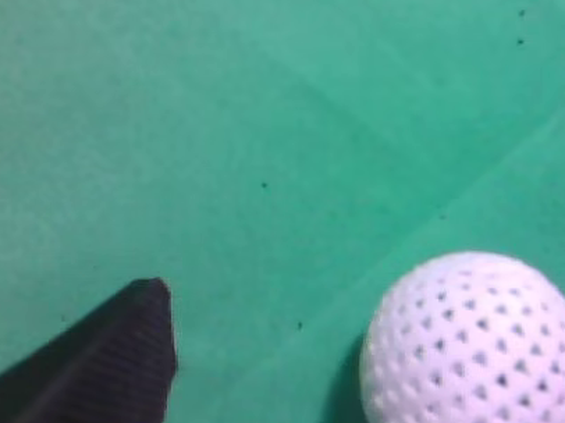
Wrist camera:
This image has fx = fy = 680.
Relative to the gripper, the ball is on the right.
